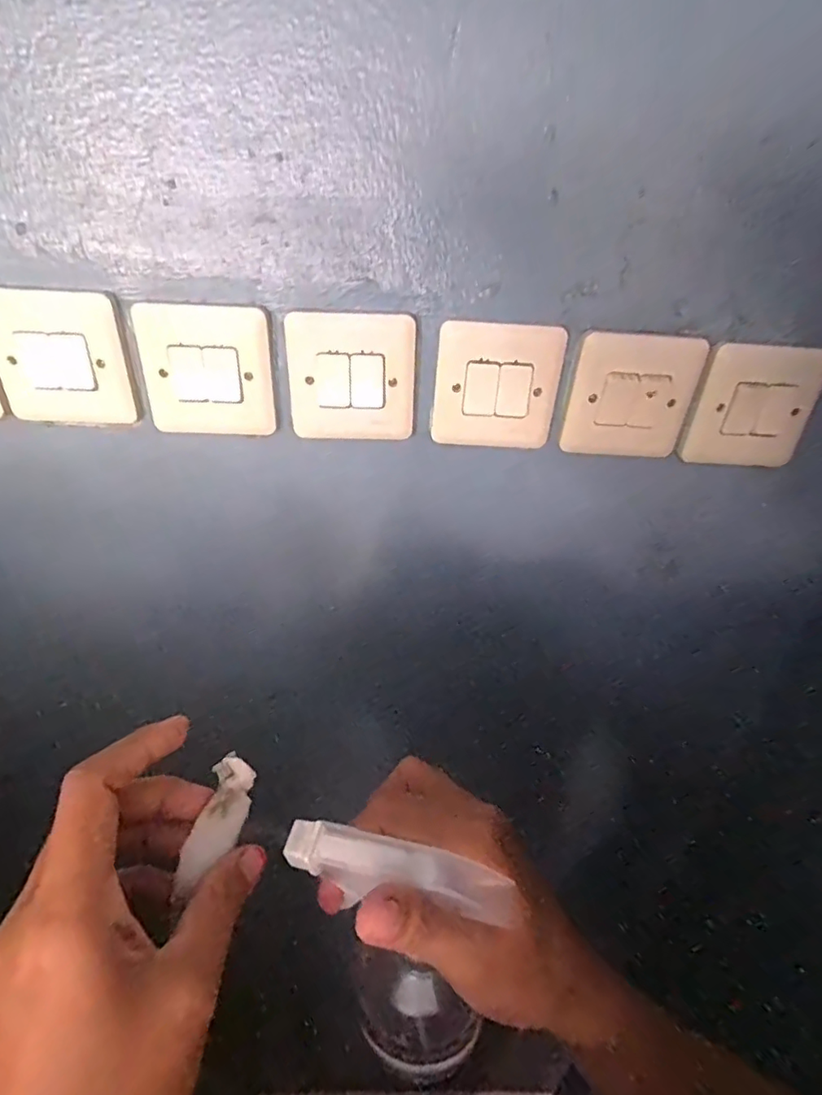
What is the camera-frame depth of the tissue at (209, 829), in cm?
22.7
